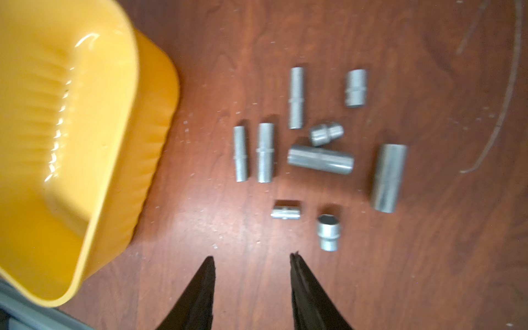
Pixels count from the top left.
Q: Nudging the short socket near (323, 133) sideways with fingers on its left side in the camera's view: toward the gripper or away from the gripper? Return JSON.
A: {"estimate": "away from the gripper"}
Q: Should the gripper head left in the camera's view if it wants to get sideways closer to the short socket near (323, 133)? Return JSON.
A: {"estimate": "no"}
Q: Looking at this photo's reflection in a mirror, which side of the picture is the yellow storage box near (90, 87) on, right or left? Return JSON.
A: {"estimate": "right"}
